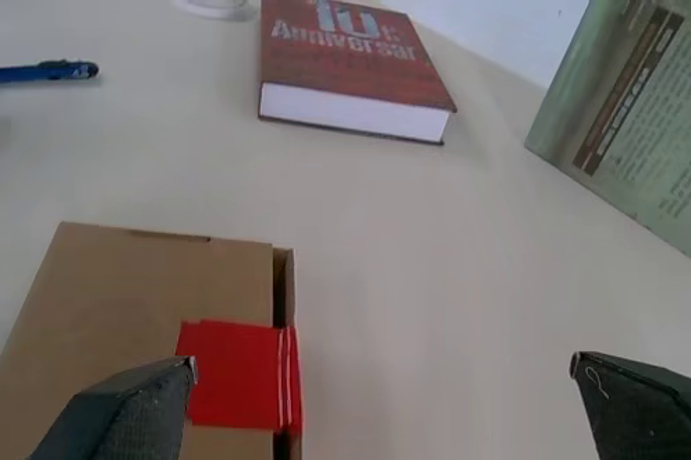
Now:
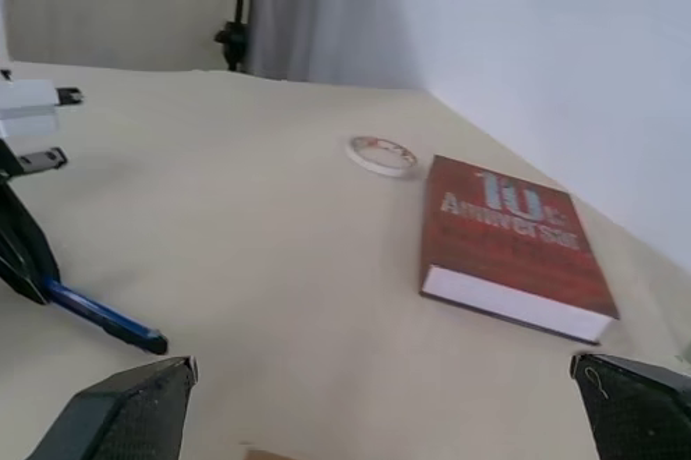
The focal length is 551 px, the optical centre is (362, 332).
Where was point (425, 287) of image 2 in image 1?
[263, 110]
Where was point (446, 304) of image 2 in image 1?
[287, 125]
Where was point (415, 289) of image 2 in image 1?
[254, 114]
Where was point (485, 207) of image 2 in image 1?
[318, 30]
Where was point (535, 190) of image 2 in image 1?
[371, 12]
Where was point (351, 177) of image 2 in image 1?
[176, 22]
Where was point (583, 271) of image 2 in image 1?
[419, 76]
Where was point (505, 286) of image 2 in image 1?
[339, 93]
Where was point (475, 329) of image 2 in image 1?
[319, 141]
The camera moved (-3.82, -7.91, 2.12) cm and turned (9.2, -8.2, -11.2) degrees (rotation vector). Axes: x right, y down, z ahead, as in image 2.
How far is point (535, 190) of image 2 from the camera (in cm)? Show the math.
Match in image 1: (371, 12)
Lens distortion: small
Corrected for the turn = (371, 12) rotated by (-9.2, 8.2, 11.2) degrees = (497, 130)
Parallax in y = 130 - 190 = -60 px
Pixels from centre = 130 - 332 = -202 px
Depth = (focal length · move down - pixels from centre · move ahead) / parallax = (551 · (-7.91) - (-202) · 2.12) / (-60) = (-4358.41 - (-428.24)) / (-60) = -3930.17 / (-60) = 65.5 cm
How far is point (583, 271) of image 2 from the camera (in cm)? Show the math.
Match in image 1: (419, 76)
Lens distortion: small
Corrected for the turn = (419, 76) rotated by (-9.2, 8.2, 11.2) degrees = (534, 193)
Parallax in y = 193 - 271 = -78 px
Pixels from centre = 193 - 332 = -139 px
Depth = (focal length · move down - pixels from centre · move ahead) / parallax = (551 · (-7.91) - (-139) · 2.12) / (-78) = (-4358.41 - (-294.68)) / (-78) = -4063.73 / (-78) = 52.1 cm
